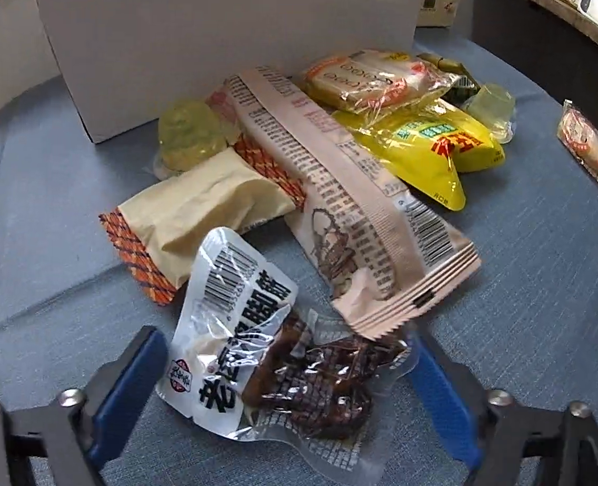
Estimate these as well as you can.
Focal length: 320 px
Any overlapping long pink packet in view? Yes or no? yes
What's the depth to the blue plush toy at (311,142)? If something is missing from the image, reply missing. missing
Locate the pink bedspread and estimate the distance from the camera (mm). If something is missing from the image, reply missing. missing
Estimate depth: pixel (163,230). It's roughly 124mm from the lens.
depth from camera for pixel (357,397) It's roughly 98mm from the lens.
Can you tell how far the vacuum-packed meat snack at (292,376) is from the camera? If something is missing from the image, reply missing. It's roughly 100mm from the lens.
